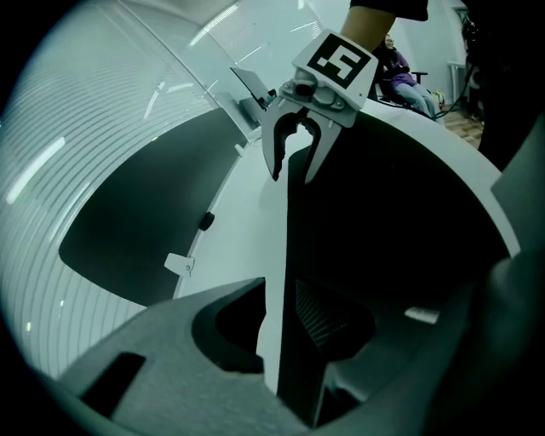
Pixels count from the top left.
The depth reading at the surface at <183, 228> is 26.1 centimetres.
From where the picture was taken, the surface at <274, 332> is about 10.5 centimetres away.
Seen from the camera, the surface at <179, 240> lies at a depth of 24.5 centimetres.
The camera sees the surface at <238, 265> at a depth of 18.5 centimetres.
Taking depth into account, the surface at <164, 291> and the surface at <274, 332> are 23.1 centimetres apart.
